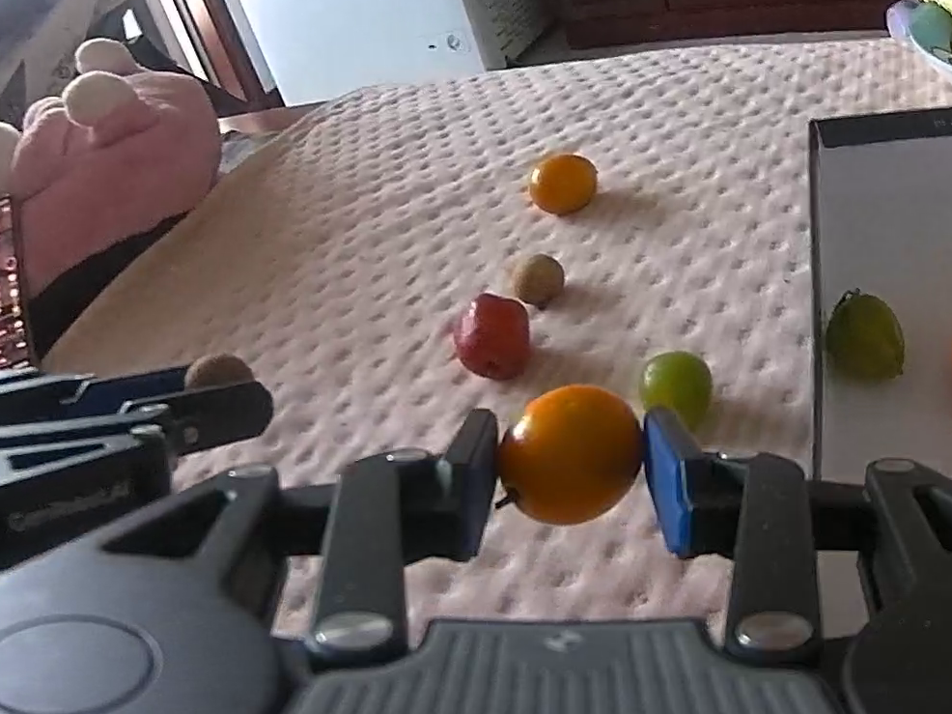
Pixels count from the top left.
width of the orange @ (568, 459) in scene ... 26mm
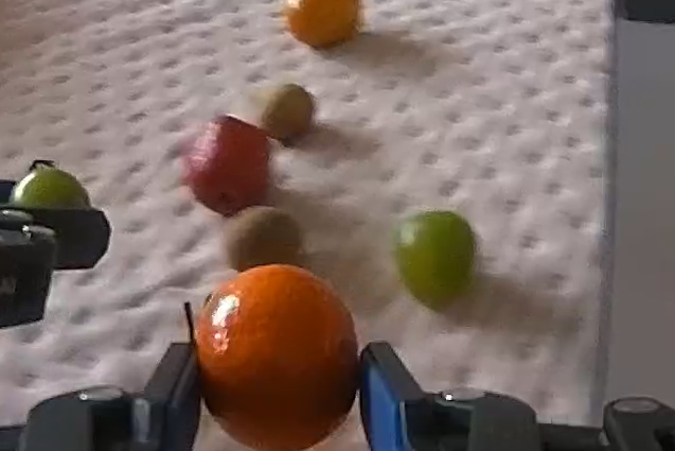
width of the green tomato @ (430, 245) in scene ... 25mm
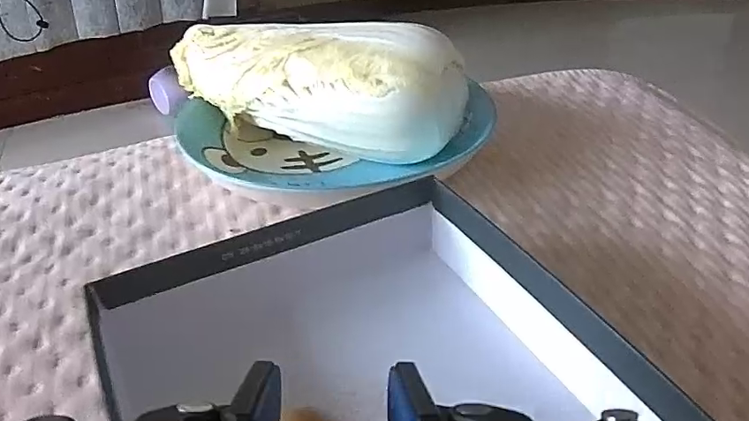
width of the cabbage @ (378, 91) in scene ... 75mm
